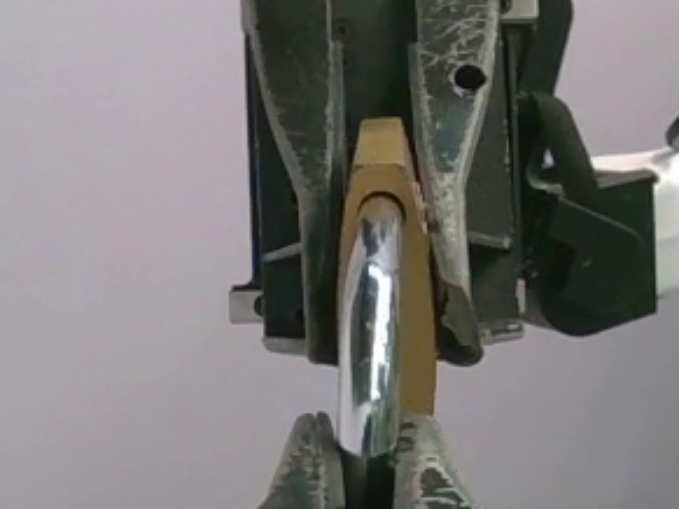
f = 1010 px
How far is the surface at x=418, y=405 from me, looking through this camera in centimetres? Roughly is fine.
17 cm
Looking at this photo, is the surface at x=148, y=353 farther from the camera than the surface at x=414, y=248?
yes
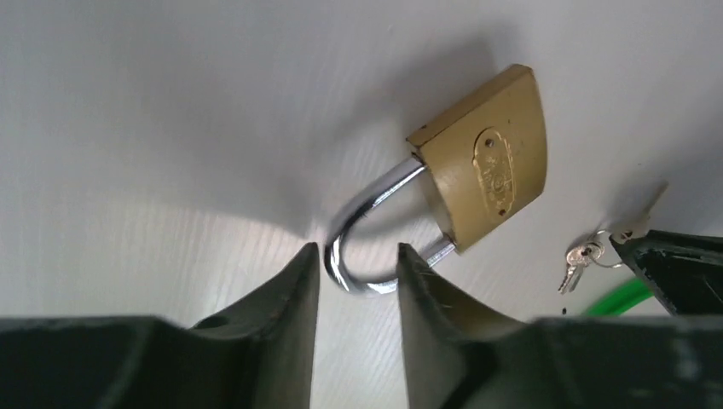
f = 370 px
How far is the surface at x=111, y=104 from me, looking through this camera in centimetres? Roughly is fine.
11 cm
Looking at this photo, is the surface at x=694, y=31 farther from the camera than the surface at x=61, y=42?
yes
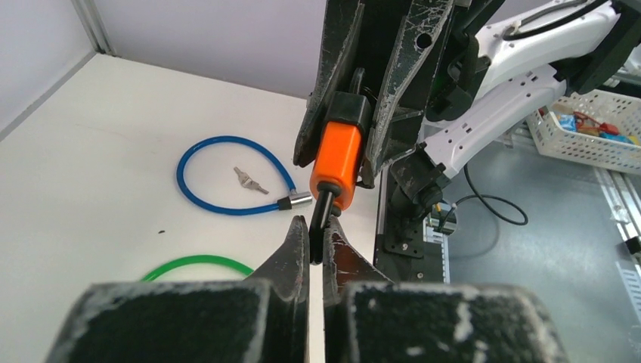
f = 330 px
How far is the surface at x=232, y=261 from me, looking through this camera in centimetres? Roughly is fine.
51 cm
Looking at this photo, is the surface at x=589, y=331 farther from the camera than the surface at x=38, y=344?
yes
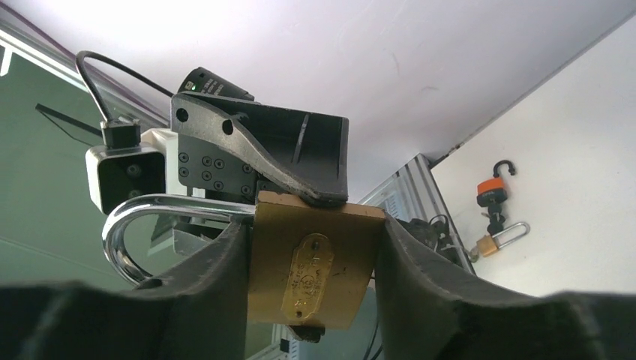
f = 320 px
How far is the surface at x=199, y=135 from me, looking through this camera in centimetres? Roughly is fine.
18 cm
Looking at this photo, is the surface at x=297, y=243 farther from the camera than the surface at x=439, y=28?
no
